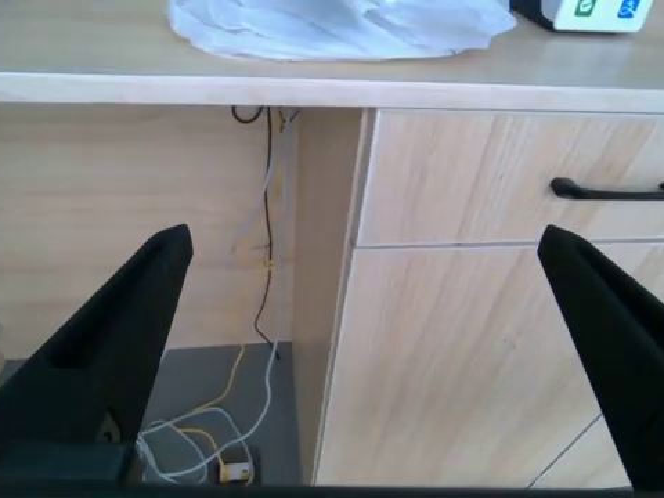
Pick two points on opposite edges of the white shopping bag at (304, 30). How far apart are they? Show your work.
Real span ≈ 23.0 cm
Edges: (172, 30), (509, 30)
Apparent span = 509 - 172 = 337 px
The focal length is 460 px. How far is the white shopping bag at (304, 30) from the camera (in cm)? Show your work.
Distance from the camera = focal length * real span / apparent span = 460 * 23.0 / 337 = 31.4 cm
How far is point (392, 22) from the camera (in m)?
0.284
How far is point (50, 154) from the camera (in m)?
0.836
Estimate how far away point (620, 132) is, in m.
0.348
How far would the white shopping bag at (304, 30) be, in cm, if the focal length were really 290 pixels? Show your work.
Distance from the camera = focal length * real span / apparent span = 290 * 23.0 / 337 = 19.8 cm
